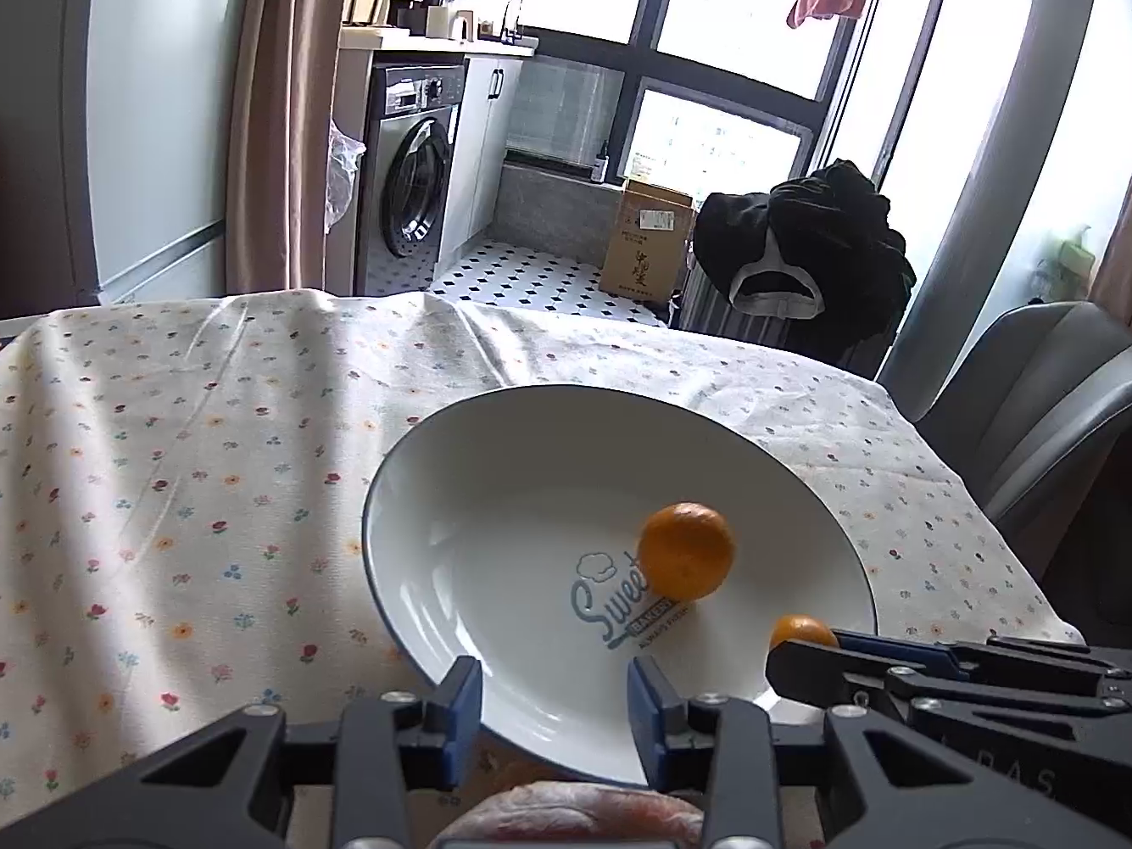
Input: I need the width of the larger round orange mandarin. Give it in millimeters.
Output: Around 40 millimeters across.
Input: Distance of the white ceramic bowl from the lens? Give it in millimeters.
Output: About 245 millimeters from the camera.
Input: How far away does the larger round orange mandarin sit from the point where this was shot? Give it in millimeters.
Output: Roughly 246 millimeters from the viewpoint.
